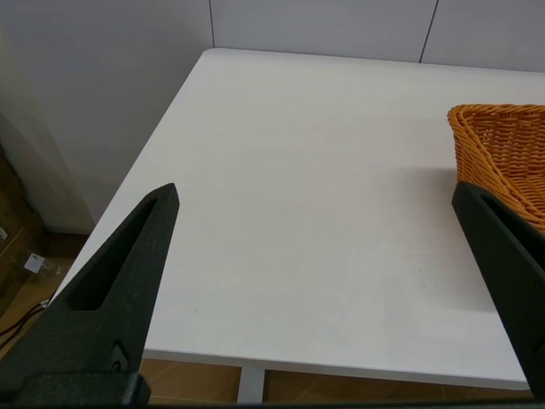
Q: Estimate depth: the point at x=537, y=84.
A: 63.7 cm.
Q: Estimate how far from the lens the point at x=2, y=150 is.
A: 97.6 cm.
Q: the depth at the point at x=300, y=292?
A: 32.2 cm.
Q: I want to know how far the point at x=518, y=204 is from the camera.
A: 27.6 cm.
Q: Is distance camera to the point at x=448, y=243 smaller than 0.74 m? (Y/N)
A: Y.
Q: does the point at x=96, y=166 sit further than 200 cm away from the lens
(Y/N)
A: N.
